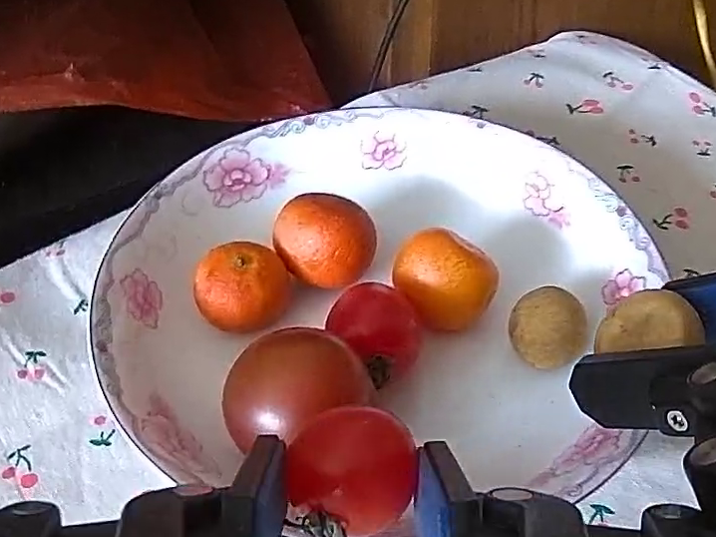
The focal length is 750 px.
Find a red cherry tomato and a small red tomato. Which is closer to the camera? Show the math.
Red cherry tomato: pixel (354, 457), depth ≈ 13.9 cm
Small red tomato: pixel (376, 317), depth ≈ 21.8 cm
Compare the depths: 13.9 < 21.8
Closer to the camera: red cherry tomato
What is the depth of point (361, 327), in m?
0.215
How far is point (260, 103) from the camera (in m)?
0.400
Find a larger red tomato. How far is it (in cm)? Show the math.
Location: (298, 372)
Edges: (223, 415), (351, 349)
Size in pixels = sqrt((351 - 223)^2 + (415 - 349)^2) = 144 px
True size ≈ 3.7 cm
Depth = focal length * true size / size in pixels = 750 * 3.7 / 144 = 19.3 cm
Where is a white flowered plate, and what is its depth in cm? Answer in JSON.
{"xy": [537, 210], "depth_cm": 26.8}
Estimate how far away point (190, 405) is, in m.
0.215
